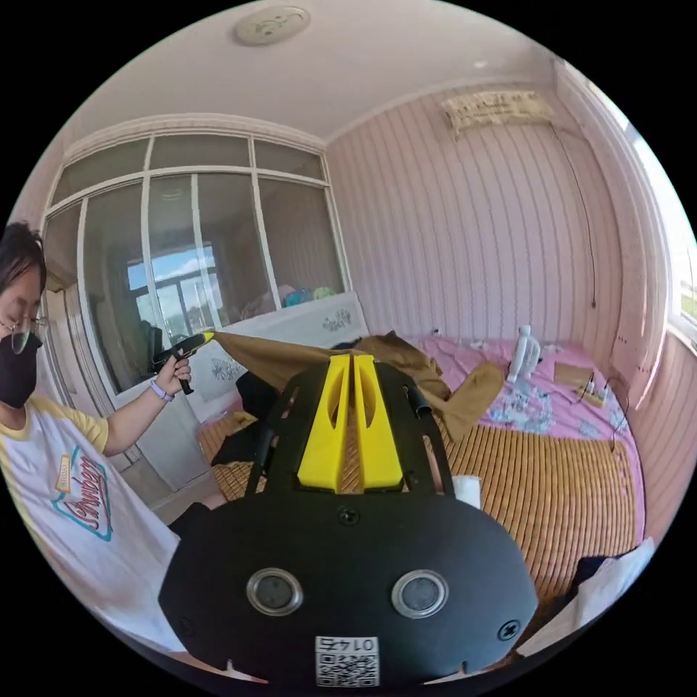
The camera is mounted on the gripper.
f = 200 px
what is distance of the spot at pixel [429, 328] to the camera
[cm] Answer in JSON.
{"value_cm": 193}
What is the true 3D distance from the spot at pixel [401, 422] to the spot at pixel [274, 327], in cm? Answer in JSON.
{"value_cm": 178}
Calculate the distance from the spot at pixel [516, 457] to the spot at pixel [218, 231]. [cm] Answer in JSON.
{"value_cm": 225}
If you measured straight from the spot at pixel [176, 268] to the spot at pixel [176, 445] with a ruler, what would you get, in cm? Answer in JSON.
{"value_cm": 141}
Which object lies further away from the lens, the spot at pixel [176, 268] or the spot at pixel [401, 422]? Answer in JSON.
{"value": "spot at pixel [176, 268]"}
